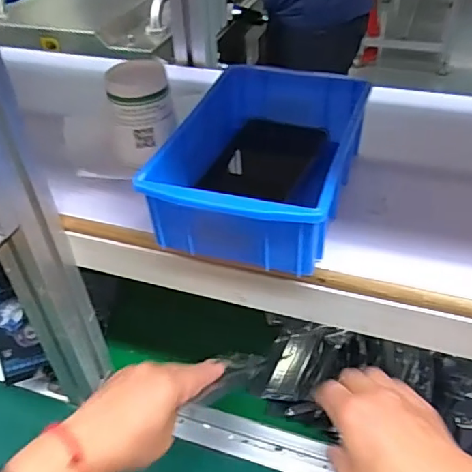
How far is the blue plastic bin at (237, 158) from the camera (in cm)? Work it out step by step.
Opposite edges: (138, 173), (334, 215)
Physical size ≈ 15.7 cm
Size in pixels = √((334 − 138)² + (215 − 173)²) = 200 px
Focal length ≈ 540 px
Depth = focal length × physical size / size in pixels = 540 × 15.7 / 200 = 42.4 cm
